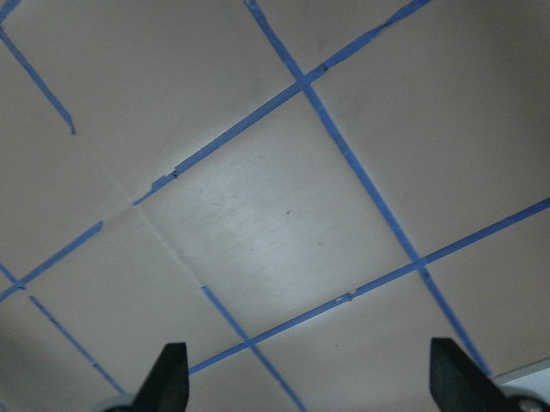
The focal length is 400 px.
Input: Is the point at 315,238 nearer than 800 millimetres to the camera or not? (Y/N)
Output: Y
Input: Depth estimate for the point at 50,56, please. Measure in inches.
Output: About 16.8 inches
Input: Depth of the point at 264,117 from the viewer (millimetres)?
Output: About 418 millimetres
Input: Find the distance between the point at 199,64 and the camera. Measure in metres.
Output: About 0.408 metres
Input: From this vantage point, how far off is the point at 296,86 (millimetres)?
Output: About 402 millimetres
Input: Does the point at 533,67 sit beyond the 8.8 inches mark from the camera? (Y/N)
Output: Y
